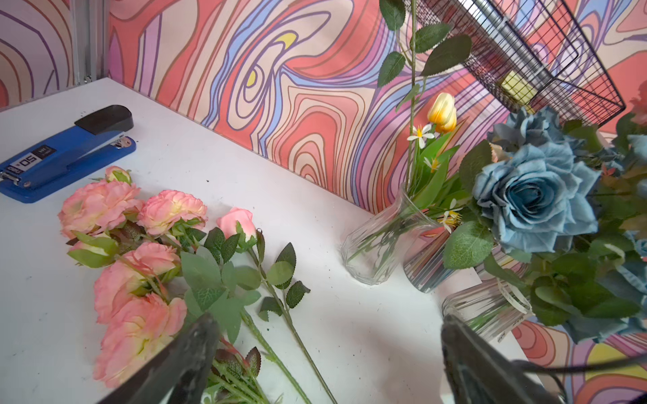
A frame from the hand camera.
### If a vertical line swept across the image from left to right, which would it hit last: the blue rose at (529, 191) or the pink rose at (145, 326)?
The blue rose.

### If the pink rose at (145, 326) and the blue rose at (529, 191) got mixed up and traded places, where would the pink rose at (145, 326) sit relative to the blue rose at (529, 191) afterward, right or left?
Right.

